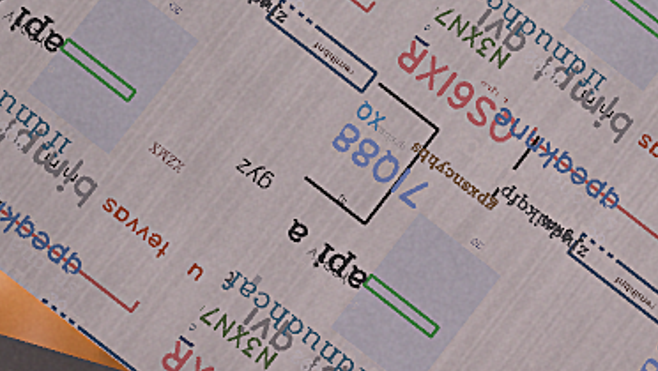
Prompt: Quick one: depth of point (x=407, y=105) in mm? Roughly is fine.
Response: 356 mm.

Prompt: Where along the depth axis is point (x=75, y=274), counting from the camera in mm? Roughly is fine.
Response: 350 mm.

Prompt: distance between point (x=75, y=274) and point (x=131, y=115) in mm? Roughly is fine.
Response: 27 mm.

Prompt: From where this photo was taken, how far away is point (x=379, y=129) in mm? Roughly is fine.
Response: 355 mm.

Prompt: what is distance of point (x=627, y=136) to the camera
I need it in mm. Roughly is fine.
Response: 357 mm.

